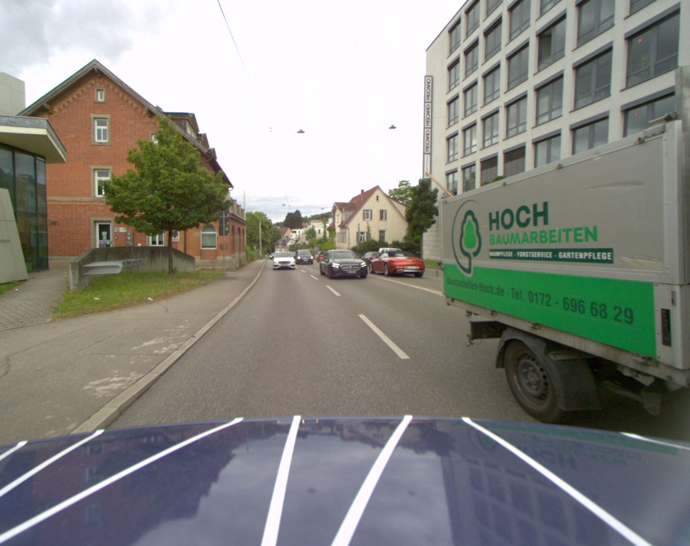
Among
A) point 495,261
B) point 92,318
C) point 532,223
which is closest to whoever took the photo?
point 532,223

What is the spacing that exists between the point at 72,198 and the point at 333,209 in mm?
50254

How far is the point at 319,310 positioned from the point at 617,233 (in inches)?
282

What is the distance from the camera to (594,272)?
2404 millimetres

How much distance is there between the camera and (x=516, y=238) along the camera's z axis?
115 inches

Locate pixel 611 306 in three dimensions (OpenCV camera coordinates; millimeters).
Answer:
(1587, 189, 2284)

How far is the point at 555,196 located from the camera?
2640mm

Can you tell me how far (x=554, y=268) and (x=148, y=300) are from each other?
1008cm

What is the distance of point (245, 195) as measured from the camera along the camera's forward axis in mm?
45530

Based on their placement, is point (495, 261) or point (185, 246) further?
point (185, 246)

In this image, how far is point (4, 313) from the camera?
6.67 metres

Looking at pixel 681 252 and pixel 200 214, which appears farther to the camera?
pixel 200 214

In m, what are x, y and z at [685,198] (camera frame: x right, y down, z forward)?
(1.70, -0.39, 1.93)

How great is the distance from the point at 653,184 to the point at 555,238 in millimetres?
681

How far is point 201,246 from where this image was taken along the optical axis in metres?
20.6

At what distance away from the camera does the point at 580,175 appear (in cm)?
237

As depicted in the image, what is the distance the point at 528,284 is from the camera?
2.91 meters

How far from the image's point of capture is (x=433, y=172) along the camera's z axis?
3595 cm

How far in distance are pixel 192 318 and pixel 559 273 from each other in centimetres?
737

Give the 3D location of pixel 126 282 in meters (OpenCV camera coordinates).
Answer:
(-8.89, 0.42, 12.20)

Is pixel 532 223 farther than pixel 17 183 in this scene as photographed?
No

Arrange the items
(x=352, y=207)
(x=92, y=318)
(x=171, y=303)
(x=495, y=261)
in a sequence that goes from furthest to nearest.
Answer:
(x=352, y=207) > (x=171, y=303) > (x=92, y=318) > (x=495, y=261)

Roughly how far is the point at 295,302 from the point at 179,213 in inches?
265
